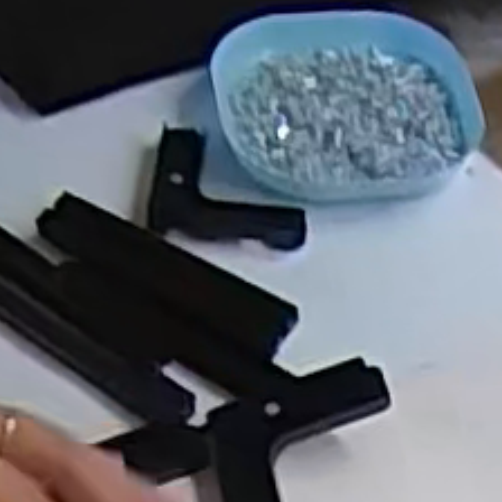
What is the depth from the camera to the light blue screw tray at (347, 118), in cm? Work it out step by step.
Opposite edges: (215, 106), (482, 108)
Actual size across the view ≈ 13.5 cm
Size in the image = √((482 - 215)² + (108 - 106)²) = 267 px
Focal length ≈ 1400 px
Distance = focal length × actual size / size in the image = 1400 × 13.5 / 267 = 70.8 cm
